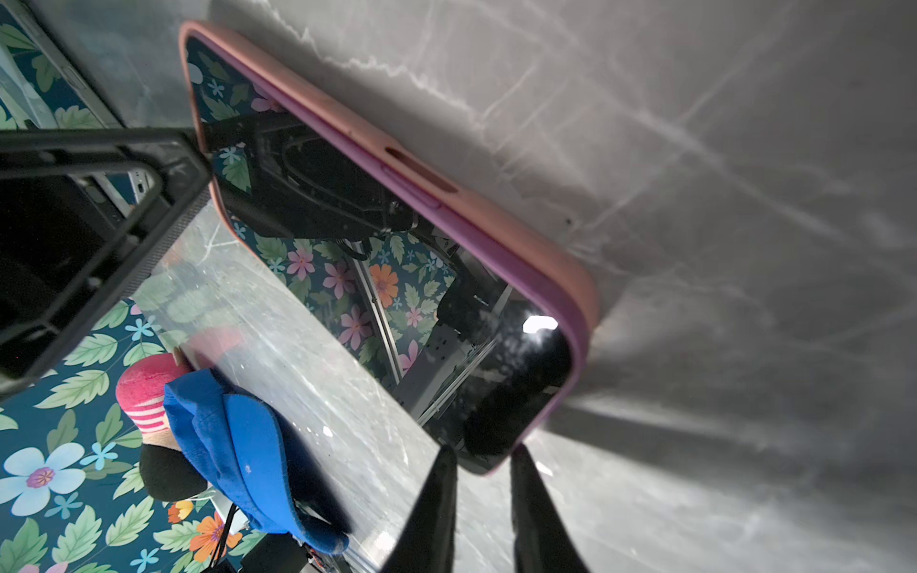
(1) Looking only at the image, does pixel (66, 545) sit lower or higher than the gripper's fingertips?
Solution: lower
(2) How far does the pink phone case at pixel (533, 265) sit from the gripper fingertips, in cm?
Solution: 6.0 centimetres
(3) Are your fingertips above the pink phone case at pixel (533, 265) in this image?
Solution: no
